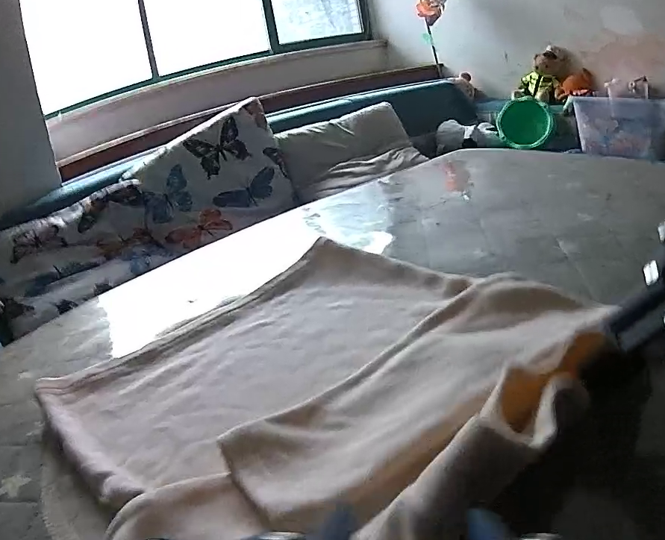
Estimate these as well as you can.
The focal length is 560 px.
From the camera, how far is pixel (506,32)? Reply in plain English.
Approximately 8.6 feet.
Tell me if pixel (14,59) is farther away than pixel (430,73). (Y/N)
N
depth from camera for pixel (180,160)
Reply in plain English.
The depth is 6.3 feet.
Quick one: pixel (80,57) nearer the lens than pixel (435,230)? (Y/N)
N
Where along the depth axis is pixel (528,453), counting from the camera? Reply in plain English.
The camera is 0.6 feet from pixel (528,453).
